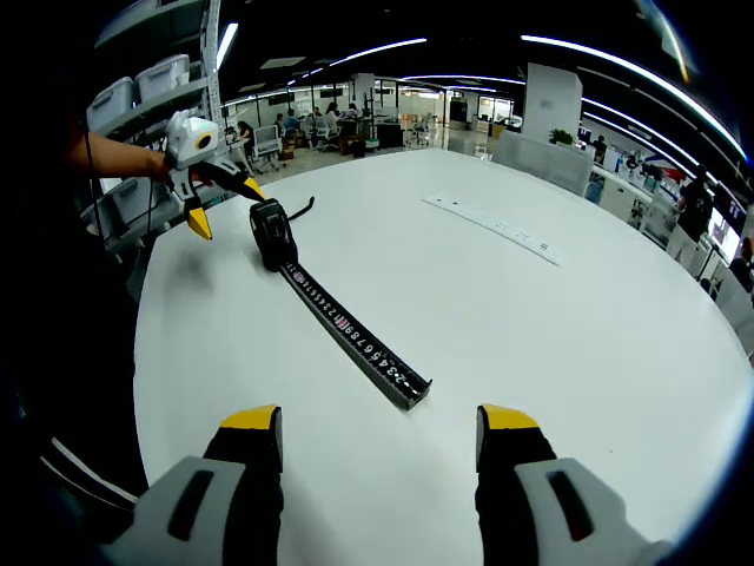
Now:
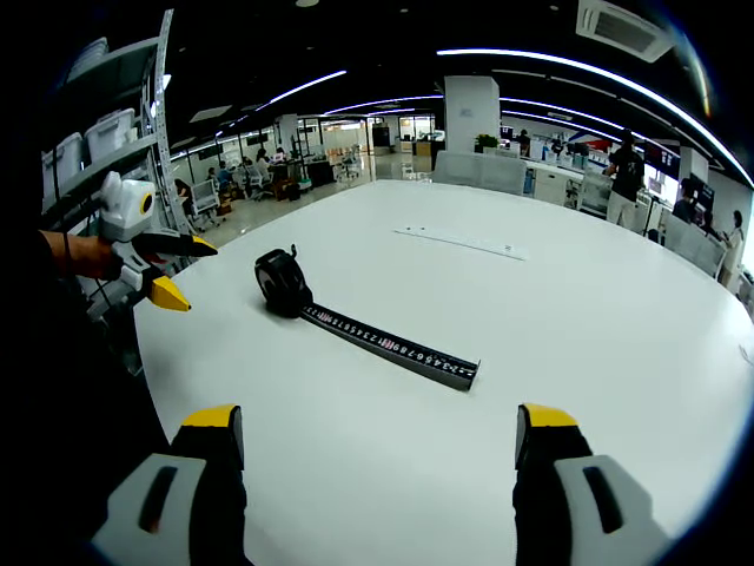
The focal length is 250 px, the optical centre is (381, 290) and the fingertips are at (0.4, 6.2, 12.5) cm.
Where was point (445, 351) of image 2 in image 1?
[398, 354]
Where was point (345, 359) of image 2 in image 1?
[301, 326]
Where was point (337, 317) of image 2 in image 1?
[309, 280]
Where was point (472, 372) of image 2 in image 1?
[418, 391]
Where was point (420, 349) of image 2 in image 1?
[372, 340]
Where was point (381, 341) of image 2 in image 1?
[337, 318]
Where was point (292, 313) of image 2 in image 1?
[273, 266]
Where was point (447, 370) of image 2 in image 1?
[389, 378]
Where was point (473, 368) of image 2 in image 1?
[421, 386]
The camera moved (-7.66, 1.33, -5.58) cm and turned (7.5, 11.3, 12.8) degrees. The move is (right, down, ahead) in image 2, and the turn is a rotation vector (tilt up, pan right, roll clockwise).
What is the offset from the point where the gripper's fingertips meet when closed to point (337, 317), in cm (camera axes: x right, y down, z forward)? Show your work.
Same point in image 1: (309, 280)
Lens distortion: small
Corrected for the turn = (309, 280) rotated by (-7.5, -11.3, -12.8) degrees = (254, 337)
Parallax in x = 254 - 337 = -83 px
Pixels from centre = 254 - 381 = -127 px
Depth = (focal length * move right - pixels from centre * move ahead) / parallax = (250 * (-7.66) - (-127) * (-5.58)) / (-83) = (-1915 - 708.66) / (-83) = -2623.66 / (-83) = 31.6 cm
Right of the camera = (x - centre x) * depth / focal length = (337 - 381) * 31.6 / 250 = -5.6 cm
Down from the camera = (y - centre y) * depth / focal length = (317 - 290) * 31.6 / 250 = 3.4 cm
From the fingertips = (right, down, depth) - fingertips = (-5.6, 3.4, 31.6) - (0.4, 6.2, 12.5) = (-6.0, -2.8, 19.1) cm
Would closing now pinch that exact spot? no
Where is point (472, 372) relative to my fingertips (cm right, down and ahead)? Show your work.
Same point in image 1: (418, 391)
Lens distortion: too large to triangulate
Depth by eye ~ 22.4 cm
Right of the camera ~ 9.0 cm
Down from the camera ~ 8.0 cm
From the fingertips = (right, down, depth) - fingertips = (9.0, 8.0, 22.4) - (0.4, 6.2, 12.5) = (8.6, 1.8, 9.9) cm
Would closing now pinch that exact spot? no
